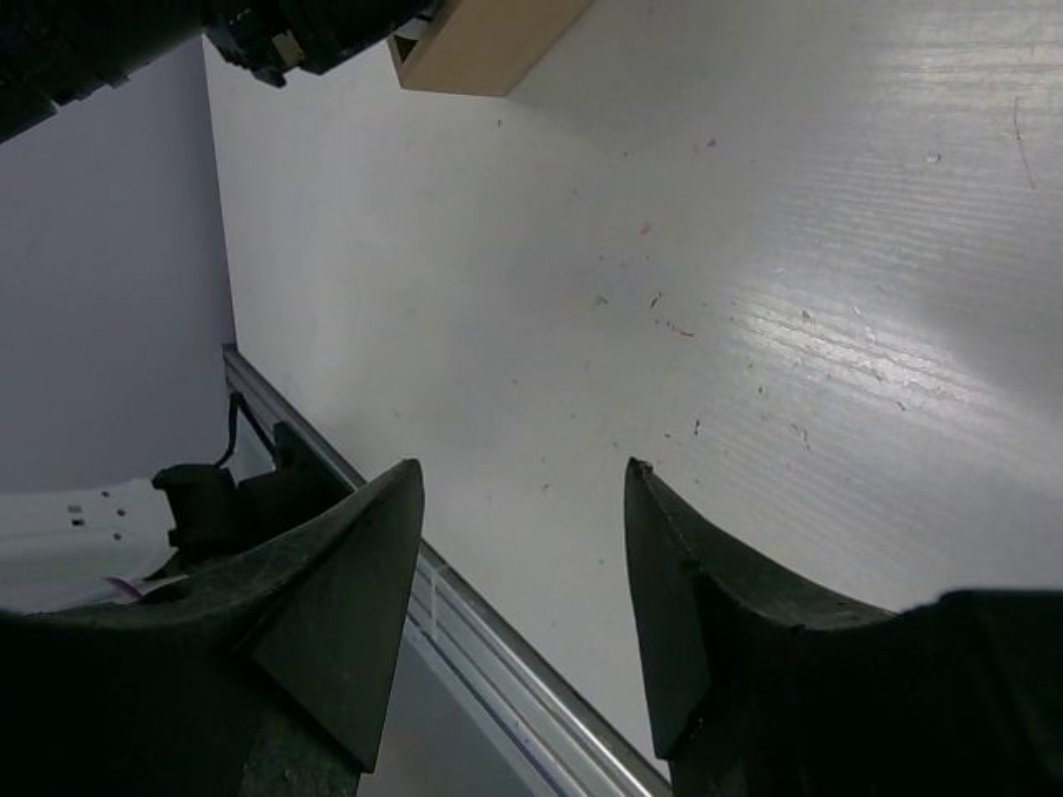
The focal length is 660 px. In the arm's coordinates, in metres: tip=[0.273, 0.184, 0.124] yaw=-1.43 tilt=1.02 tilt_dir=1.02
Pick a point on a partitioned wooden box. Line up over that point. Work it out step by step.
Partitioned wooden box: pixel (482, 45)
Spot straight below the gripper: (801, 388)
Gap right in the image ≈ -0.127 m
Gap up in the image ≈ 0.118 m
Image right, in the arm's axes = (cos(yaw), sin(yaw)) = (cos(-1.43), sin(-1.43)) = (0.140, -0.990)
Image up, in the arm's axes = (-sin(yaw), cos(yaw)) = (0.990, 0.140)
Move = gap right × image right + gap up × image up = -0.127 × (0.140, -0.990) + 0.118 × (0.990, 0.140) = (0.099, 0.142) m
Target = tip + move = (0.273, 0.184) + (0.099, 0.142) = (0.372, 0.326) m
Distance to move = √(0.099² + 0.142²) = 0.173 m
Already lined up (within 0.02 m)? 0.173 ≥ 0.02, so no
